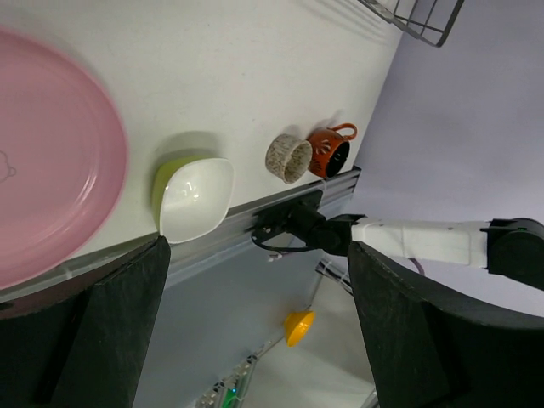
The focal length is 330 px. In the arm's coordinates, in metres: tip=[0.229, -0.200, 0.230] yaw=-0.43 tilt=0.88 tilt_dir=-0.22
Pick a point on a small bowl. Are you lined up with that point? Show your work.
Small bowl: at (193, 187)
Where the gripper would land if lowered straight down: (55, 108)
Gap right in the picture ~ 0.111 m
Gap up in the picture ~ -0.145 m
Picture right, in the arm's axes = (cos(yaw), sin(yaw)) = (cos(-0.43), sin(-0.43)) = (0.909, -0.417)
Picture up, in the arm's axes = (-sin(yaw), cos(yaw)) = (0.417, 0.909)
Move = gap right * picture right + gap up * picture up = 0.111 * (0.909, -0.417) + (-0.145) * (0.417, 0.909) = (0.040, -0.178) m
New position = tip + move = (0.229, -0.200) + (0.040, -0.178) = (0.269, -0.378) m
Distance to move = sqrt(0.040**2 + (-0.178)**2) = 0.182 m
Lined up (within 0.02 m)? 0.182 >= 0.02, so no
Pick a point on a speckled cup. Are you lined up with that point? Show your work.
Speckled cup: at (290, 153)
Where the gripper would land if lowered straight down: (55, 108)
Gap right in the picture ~ 0.260 m
Gap up in the picture ~ -0.149 m
Picture right, in the arm's axes = (cos(yaw), sin(yaw)) = (cos(-0.43), sin(-0.43)) = (0.909, -0.417)
Picture up, in the arm's axes = (-sin(yaw), cos(yaw)) = (0.417, 0.909)
Move = gap right * picture right + gap up * picture up = 0.260 * (0.909, -0.417) + (-0.149) * (0.417, 0.909) = (0.174, -0.244) m
New position = tip + move = (0.229, -0.200) + (0.174, -0.244) = (0.403, -0.444) m
Distance to move = sqrt(0.174**2 + (-0.244)**2) = 0.300 m
Lined up (within 0.02 m)? 0.300 >= 0.02, so no
